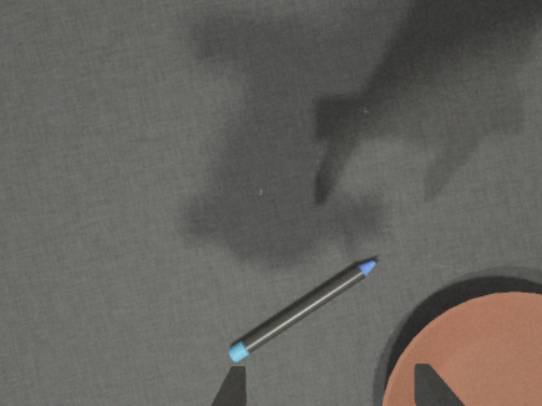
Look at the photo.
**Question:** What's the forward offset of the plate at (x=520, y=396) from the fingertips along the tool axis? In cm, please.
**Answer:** Around 12.5 cm to go.

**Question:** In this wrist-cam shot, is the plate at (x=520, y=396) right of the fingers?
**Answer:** Yep

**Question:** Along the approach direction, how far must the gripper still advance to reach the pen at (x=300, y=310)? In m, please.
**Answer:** 0.117 m from the fingertips.

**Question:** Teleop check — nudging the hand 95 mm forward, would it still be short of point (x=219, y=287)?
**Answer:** Yep

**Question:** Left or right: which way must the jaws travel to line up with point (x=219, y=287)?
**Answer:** Left, I think.

